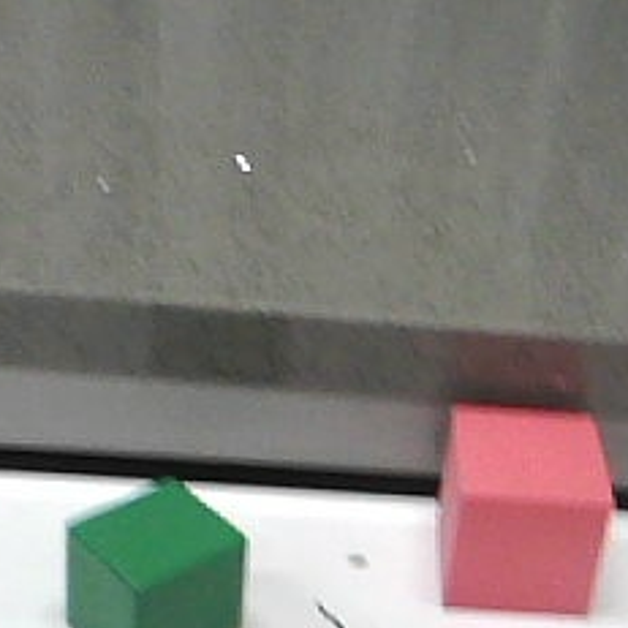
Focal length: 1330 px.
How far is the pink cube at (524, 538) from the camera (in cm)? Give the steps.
True size ~ 8.0 cm
Edges: (520, 610), (533, 412)
Size in the image = sqrt((533 - 520)**2 + (610 - 412)**2) = 198 px
Distance = focal length * true size / size in the image = 1330 * 8.0 / 198 = 53.7 cm
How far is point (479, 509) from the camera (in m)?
0.509
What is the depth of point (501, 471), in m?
0.521
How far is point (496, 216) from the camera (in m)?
0.655
